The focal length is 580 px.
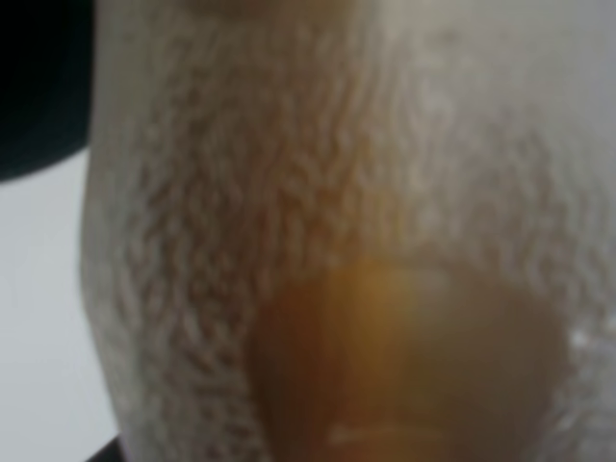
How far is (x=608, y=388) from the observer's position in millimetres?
93

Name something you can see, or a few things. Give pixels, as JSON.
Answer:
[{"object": "brown beverage", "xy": [404, 366]}]

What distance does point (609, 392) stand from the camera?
93 millimetres

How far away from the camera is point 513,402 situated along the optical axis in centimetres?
10.4
